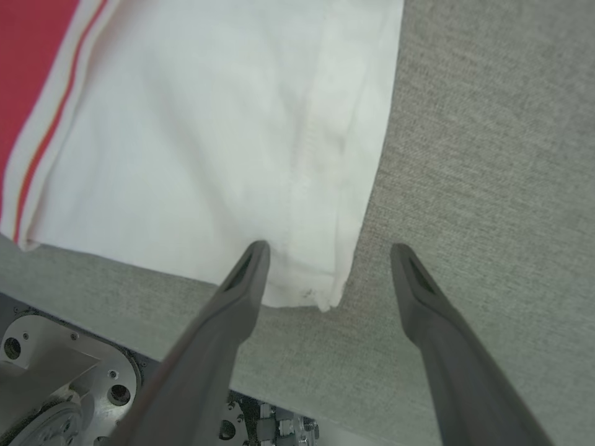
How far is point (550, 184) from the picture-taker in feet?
0.331

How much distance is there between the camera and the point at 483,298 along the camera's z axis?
111 millimetres

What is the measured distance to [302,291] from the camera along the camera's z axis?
0.117 m

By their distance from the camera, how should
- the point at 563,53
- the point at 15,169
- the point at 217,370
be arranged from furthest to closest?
the point at 15,169
the point at 563,53
the point at 217,370

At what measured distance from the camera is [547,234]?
0.340ft

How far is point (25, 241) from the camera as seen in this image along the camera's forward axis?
0.128 meters

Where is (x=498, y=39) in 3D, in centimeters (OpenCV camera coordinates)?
(6.8, -6.2, 9.6)

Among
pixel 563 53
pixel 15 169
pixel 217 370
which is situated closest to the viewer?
pixel 217 370

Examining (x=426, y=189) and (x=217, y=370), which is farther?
(x=426, y=189)

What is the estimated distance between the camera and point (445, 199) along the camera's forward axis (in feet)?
0.350

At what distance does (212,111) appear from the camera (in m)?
0.107

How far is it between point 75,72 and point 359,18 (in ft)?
0.328

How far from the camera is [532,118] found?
98mm

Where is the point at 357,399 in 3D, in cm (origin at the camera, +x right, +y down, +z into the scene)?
(2.7, 7.8, 13.2)

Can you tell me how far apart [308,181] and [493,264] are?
0.248 feet

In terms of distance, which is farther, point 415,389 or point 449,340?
point 415,389

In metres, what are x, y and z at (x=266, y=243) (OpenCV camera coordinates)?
(-0.010, 0.007, 0.103)

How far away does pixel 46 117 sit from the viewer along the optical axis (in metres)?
0.113

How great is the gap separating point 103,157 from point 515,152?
15.0 centimetres

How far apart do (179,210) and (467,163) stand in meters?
0.107

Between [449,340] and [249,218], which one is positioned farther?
[249,218]

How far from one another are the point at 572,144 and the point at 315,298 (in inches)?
4.27

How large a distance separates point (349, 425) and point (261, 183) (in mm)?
118
